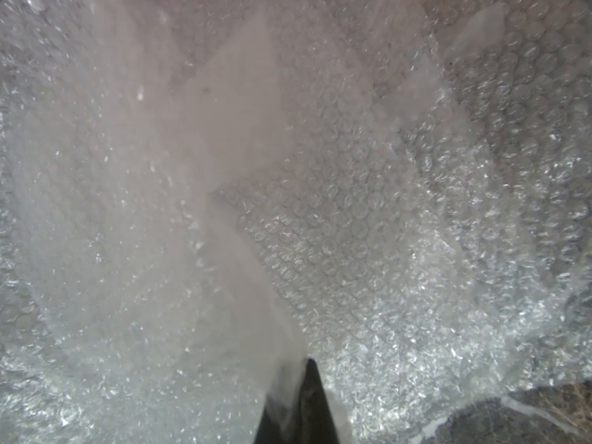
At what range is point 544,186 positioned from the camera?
15.3 cm

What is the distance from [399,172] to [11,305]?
9.05 inches

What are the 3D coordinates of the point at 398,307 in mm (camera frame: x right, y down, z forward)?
(56, 43, 169)

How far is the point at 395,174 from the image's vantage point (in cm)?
16.7

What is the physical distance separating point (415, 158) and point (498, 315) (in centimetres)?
8.6

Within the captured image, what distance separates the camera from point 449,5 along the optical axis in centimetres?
16.5

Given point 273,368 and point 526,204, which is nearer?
point 526,204

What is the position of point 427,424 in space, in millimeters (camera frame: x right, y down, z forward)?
(76, 109, 180)

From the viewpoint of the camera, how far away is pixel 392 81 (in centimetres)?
16.6

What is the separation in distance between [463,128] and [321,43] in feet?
0.305

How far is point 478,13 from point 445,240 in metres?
0.115

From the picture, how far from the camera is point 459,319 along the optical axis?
0.528 feet

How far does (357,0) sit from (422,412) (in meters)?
0.226

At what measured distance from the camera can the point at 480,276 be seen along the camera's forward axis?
157 millimetres

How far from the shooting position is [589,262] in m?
0.149

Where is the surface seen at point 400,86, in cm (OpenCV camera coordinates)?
(5.8, -7.1, 16.4)

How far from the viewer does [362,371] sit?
6.98 inches

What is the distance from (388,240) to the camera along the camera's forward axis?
168 mm

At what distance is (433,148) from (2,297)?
0.828 feet
